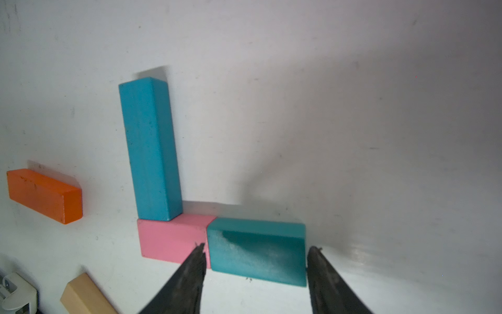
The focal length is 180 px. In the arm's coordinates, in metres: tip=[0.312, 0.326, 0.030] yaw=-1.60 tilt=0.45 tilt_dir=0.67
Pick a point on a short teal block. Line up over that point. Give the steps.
Short teal block: pixel (255, 249)
Spot straight below the gripper: (263, 249)
Gap right in the image ≈ -0.005 m
Gap up in the image ≈ -0.001 m
Image right, in the arm's axes = (cos(yaw), sin(yaw)) = (cos(-1.60), sin(-1.60)) = (-0.029, -1.000)
Image up, in the arm's axes = (-sin(yaw), cos(yaw)) = (1.000, -0.029)
Move = gap right × image right + gap up × image up = -0.005 × (-0.029, -1.000) + (-0.001) × (1.000, -0.029) = (-0.001, 0.005) m
Target = tip + move = (0.312, 0.326) + (-0.001, 0.005) = (0.311, 0.331) m
Distance to move = √((-0.001)² + 0.005²) = 0.005 m
Lined up before the move (within 0.02 m)? 0.005 < 0.02, so yes
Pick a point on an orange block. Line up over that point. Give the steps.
Orange block: pixel (55, 198)
Spot straight below the gripper: (263, 249)
Gap right in the image ≈ -0.184 m
Gap up in the image ≈ 0.008 m
Image right, in the arm's axes = (cos(yaw), sin(yaw)) = (cos(-1.60), sin(-1.60)) = (-0.029, -1.000)
Image up, in the arm's axes = (-sin(yaw), cos(yaw)) = (1.000, -0.029)
Move = gap right × image right + gap up × image up = -0.184 × (-0.029, -1.000) + 0.008 × (1.000, -0.029) = (0.013, 0.184) m
Target = tip + move = (0.312, 0.326) + (0.013, 0.184) = (0.325, 0.510) m
Distance to move = √(0.013² + 0.184²) = 0.184 m
Lined up before the move (within 0.02 m)? 0.184 ≥ 0.02, so no
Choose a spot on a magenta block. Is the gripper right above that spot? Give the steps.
Magenta block: pixel (168, 239)
Spot straight below the gripper: (263, 249)
Gap right in the image ≈ -0.067 m
Gap up in the image ≈ -0.006 m, ignoring height (the point only appears above the landing spot because of the viewpoint)
Image right, in the arm's axes = (cos(yaw), sin(yaw)) = (cos(-1.60), sin(-1.60)) = (-0.029, -1.000)
Image up, in the arm's axes = (-sin(yaw), cos(yaw)) = (1.000, -0.029)
Move = gap right × image right + gap up × image up = -0.067 × (-0.029, -1.000) + (-0.006) × (1.000, -0.029) = (-0.004, 0.067) m
Target = tip + move = (0.312, 0.326) + (-0.004, 0.067) = (0.308, 0.393) m
Distance to move = √((-0.004)² + 0.067²) = 0.067 m
Lined up (within 0.02 m)? 0.067 ≥ 0.02, so no
